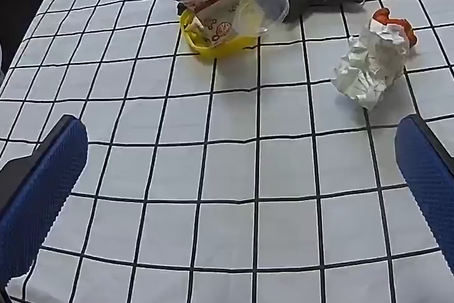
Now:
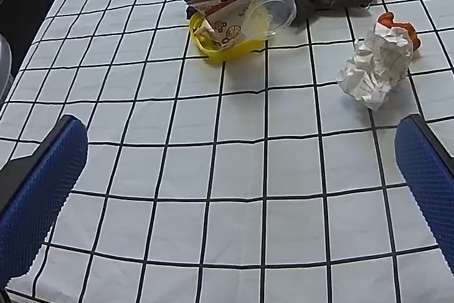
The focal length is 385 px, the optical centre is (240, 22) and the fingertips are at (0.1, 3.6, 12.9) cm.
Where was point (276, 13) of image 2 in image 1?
[268, 9]
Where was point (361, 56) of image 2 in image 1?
[356, 53]
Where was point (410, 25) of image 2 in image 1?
[406, 22]
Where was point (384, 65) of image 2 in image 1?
[380, 63]
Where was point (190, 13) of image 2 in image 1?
[181, 9]
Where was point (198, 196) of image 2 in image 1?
[189, 198]
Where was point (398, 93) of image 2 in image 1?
[393, 92]
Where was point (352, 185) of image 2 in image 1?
[347, 186]
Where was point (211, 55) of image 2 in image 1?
[202, 52]
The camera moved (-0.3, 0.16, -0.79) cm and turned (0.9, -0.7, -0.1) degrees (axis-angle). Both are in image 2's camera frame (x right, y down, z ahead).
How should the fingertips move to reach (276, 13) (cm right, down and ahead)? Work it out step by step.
Same point in image 1: (268, 9)
Lens distortion: small
Without the rotation = (268, 9) rotated by (-0.9, 0.7, 0.1) degrees = (273, 15)
Shift in x = 273 - 276 = -3 px, too small to triangulate
Depth: about 30.6 cm
Right of the camera = (x - centre x) * depth / focal length = (276 - 240) * 30.6 / 385 = 2.9 cm
Down from the camera = (y - centre y) * depth / focal length = (13 - 22) * 30.6 / 385 = -0.7 cm
Offset = (right, down, depth) - fingertips = (2.9, -0.7, 30.6) - (0.1, 3.6, 12.9) = (2.8, -4.3, 17.7) cm
Between the fingers? no
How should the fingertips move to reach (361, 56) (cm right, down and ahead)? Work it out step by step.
Same point in image 1: (356, 53)
Lens distortion: small
Without the rotation = (356, 53) rotated by (-0.9, 0.7, 0.1) degrees = (361, 59)
Shift in y = 59 - 56 = 3 px, too small to triangulate
Depth: about 26.0 cm
Right of the camera: about 8.5 cm
Down from the camera: about 2.4 cm
Offset = (right, down, depth) - fingertips = (8.5, 2.4, 26.0) - (0.1, 3.6, 12.9) = (8.4, -1.2, 13.1) cm
Between the fingers? no
